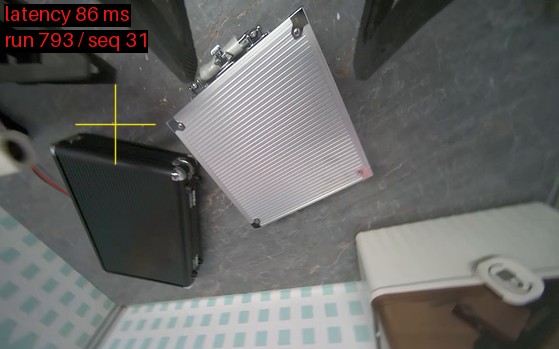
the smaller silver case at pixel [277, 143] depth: 0.25 m
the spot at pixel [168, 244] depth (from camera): 0.37 m
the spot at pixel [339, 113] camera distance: 0.23 m
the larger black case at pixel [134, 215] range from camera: 0.34 m
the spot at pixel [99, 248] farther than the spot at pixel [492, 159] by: 0.10 m
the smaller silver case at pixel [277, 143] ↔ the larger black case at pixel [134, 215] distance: 0.28 m
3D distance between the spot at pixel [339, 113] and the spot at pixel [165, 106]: 0.26 m
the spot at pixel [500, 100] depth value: 0.26 m
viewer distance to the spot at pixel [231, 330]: 0.53 m
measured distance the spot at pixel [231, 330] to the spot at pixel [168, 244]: 0.32 m
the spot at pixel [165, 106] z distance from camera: 0.31 m
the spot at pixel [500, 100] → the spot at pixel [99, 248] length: 0.72 m
